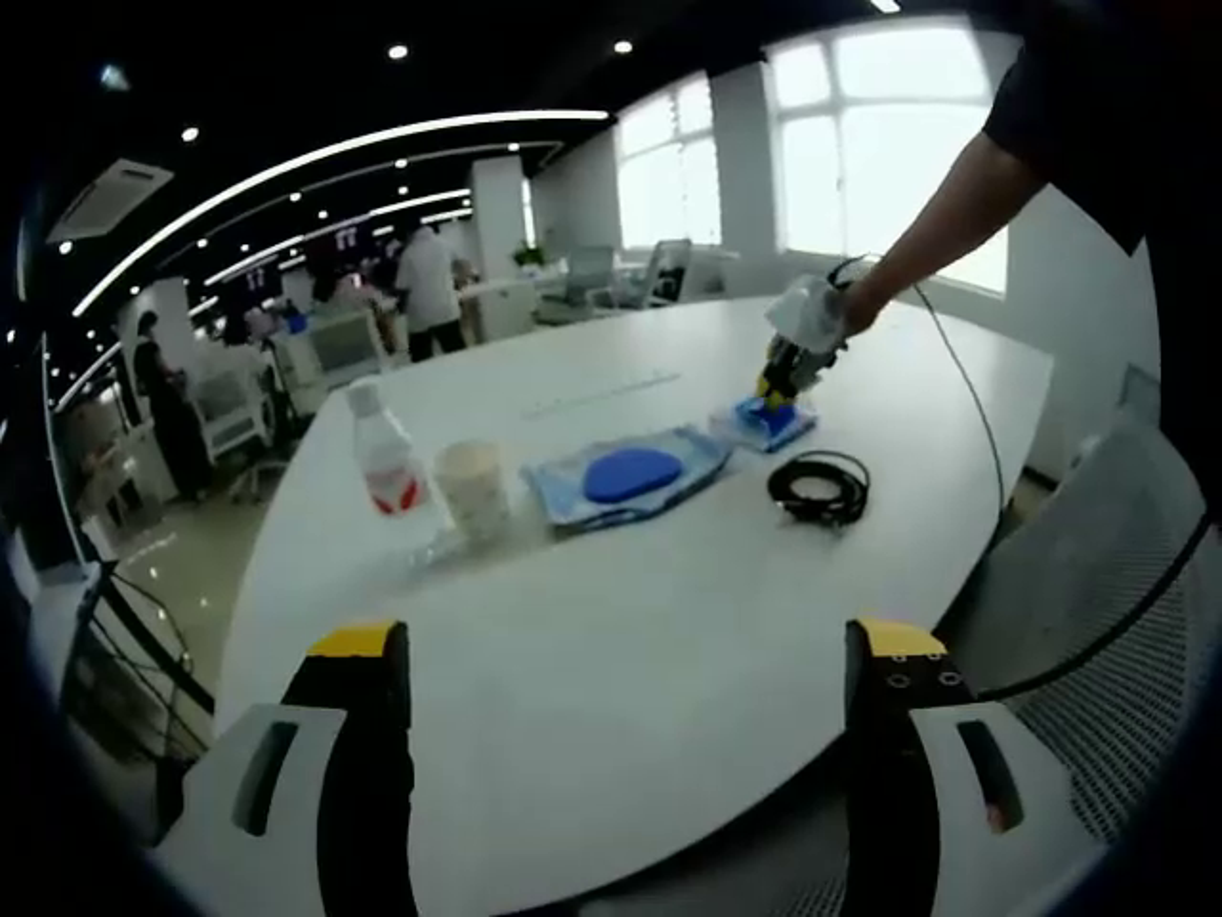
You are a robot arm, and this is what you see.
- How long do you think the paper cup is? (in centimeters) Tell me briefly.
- around 9.6 cm
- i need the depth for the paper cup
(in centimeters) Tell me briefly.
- Somewhere near 33.9 cm.
